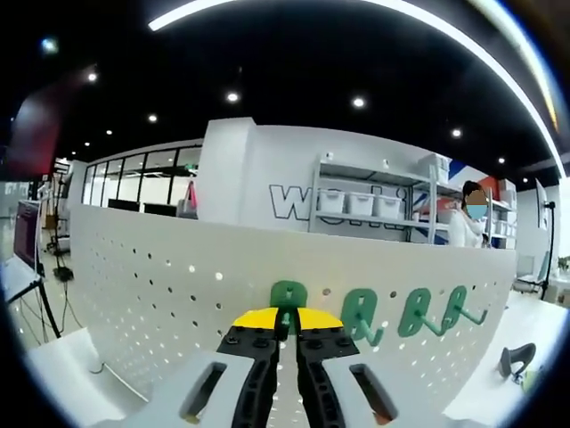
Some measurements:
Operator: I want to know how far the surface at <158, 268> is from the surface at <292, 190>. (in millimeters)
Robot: ~2482 millimeters
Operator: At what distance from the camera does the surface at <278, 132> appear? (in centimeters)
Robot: ~261.4 centimeters
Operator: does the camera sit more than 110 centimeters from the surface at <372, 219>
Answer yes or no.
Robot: Yes
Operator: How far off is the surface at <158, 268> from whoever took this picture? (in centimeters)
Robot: ~13.4 centimeters
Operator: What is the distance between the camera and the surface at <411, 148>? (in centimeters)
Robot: ~246.4 centimeters
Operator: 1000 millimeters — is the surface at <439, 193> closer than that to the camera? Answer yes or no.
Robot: No
